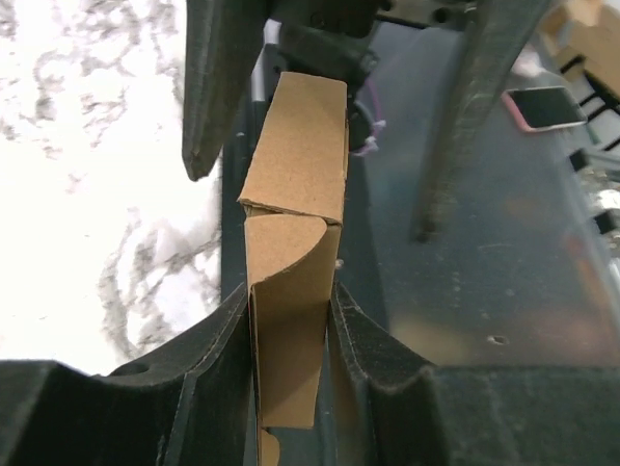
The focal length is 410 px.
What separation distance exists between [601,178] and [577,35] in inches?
36.09

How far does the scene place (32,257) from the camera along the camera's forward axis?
0.991ft

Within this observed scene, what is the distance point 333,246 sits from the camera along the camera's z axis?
107mm

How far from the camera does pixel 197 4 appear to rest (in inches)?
3.99

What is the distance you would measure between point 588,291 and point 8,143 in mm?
657

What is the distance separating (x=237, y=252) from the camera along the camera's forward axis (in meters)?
0.368

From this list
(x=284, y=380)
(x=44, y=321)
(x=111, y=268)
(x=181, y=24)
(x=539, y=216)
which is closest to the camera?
(x=284, y=380)

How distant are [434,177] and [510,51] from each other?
3.3 cm

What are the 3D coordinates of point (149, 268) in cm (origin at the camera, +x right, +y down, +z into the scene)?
(-13.2, 2.9, 33.1)

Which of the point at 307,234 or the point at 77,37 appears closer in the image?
the point at 307,234

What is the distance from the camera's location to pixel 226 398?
0.274ft

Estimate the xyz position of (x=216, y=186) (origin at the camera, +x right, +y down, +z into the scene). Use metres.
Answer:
(-0.089, -0.044, 0.389)

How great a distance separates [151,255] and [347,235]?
7.43 inches

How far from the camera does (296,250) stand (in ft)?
0.337

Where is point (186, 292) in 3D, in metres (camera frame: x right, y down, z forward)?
(-0.102, 0.049, 0.334)

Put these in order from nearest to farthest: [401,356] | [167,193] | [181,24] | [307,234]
1. [401,356]
2. [307,234]
3. [167,193]
4. [181,24]

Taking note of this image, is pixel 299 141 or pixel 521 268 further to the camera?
pixel 521 268

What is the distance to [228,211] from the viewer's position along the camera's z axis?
0.382 m

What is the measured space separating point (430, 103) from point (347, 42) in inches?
10.84

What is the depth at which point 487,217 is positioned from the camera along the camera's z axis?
512 millimetres

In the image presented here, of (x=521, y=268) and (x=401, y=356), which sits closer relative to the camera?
(x=401, y=356)

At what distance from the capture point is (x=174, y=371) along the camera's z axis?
0.070m

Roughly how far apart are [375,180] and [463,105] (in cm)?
37.2
